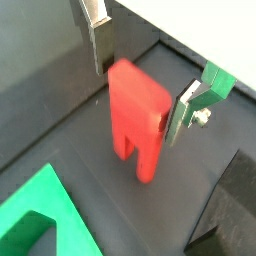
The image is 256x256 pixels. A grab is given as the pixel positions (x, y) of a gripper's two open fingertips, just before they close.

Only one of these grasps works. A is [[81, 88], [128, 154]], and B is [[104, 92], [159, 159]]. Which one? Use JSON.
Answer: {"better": "B", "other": "slips"}

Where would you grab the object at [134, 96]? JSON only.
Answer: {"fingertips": [[99, 101], [177, 131]]}

